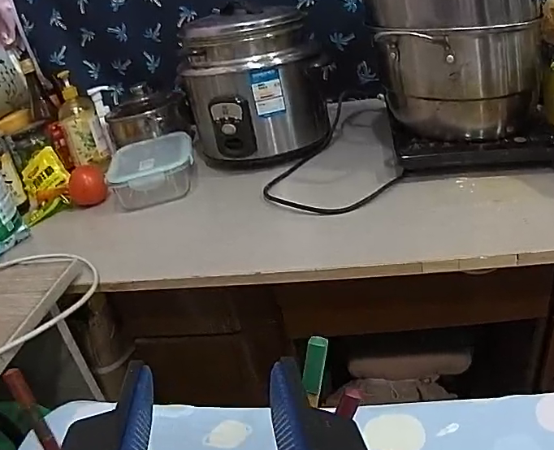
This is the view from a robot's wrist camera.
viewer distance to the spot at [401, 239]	60.3 cm
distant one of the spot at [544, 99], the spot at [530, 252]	the spot at [544, 99]
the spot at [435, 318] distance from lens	70.9 cm
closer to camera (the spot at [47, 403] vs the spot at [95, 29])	the spot at [47, 403]
